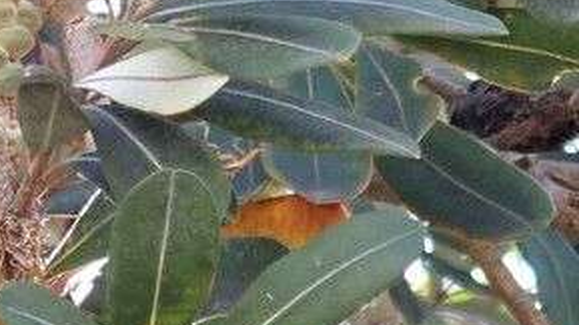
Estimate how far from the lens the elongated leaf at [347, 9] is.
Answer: About 32.0 inches from the camera.
